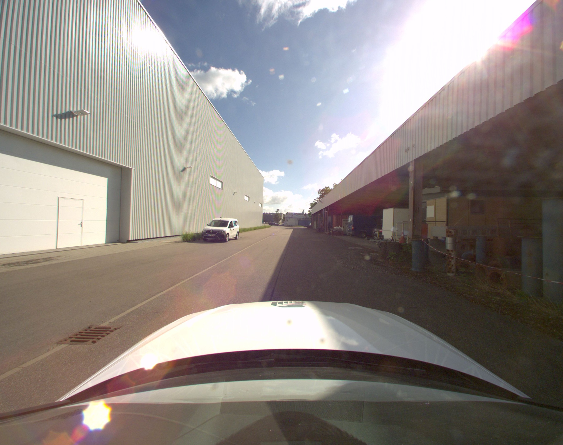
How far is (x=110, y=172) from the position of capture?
11.8 m

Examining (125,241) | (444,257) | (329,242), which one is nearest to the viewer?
(444,257)

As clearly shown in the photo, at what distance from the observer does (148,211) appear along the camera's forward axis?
14.1 metres

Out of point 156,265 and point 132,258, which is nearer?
point 156,265

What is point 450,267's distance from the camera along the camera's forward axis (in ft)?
19.4

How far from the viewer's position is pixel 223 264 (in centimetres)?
807

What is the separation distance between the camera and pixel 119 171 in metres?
12.5

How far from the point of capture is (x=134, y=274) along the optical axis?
6.08m

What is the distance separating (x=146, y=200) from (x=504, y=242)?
17.4 metres

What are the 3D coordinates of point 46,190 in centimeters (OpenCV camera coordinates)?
(-1006, -128, 886)

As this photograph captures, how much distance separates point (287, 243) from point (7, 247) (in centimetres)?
1319

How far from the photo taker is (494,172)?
1363 cm

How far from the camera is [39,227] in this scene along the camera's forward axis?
8.65 metres

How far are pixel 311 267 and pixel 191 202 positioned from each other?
53.3ft

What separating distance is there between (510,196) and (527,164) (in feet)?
16.7

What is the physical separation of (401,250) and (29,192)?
14535mm

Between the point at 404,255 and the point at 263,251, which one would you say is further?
the point at 263,251

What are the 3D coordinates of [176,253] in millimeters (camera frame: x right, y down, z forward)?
(-5090, 1505, 9848)

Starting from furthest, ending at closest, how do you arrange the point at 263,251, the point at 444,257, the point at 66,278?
the point at 263,251 → the point at 444,257 → the point at 66,278

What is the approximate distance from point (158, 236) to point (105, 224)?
3.78m

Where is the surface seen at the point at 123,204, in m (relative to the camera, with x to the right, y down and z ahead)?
(-9.62, -0.96, 12.52)

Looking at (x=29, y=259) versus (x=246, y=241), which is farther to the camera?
(x=246, y=241)

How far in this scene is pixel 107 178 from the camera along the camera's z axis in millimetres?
11683
